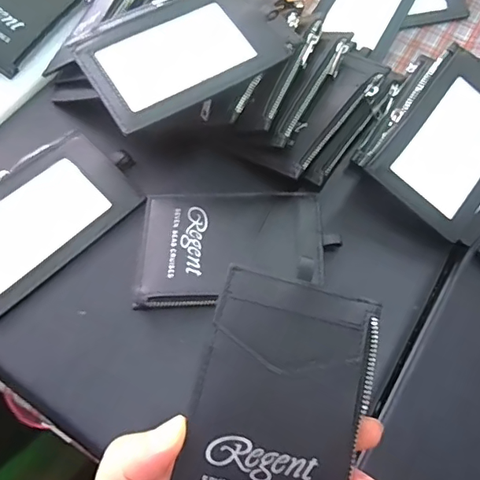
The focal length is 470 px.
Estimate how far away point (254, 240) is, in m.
0.282
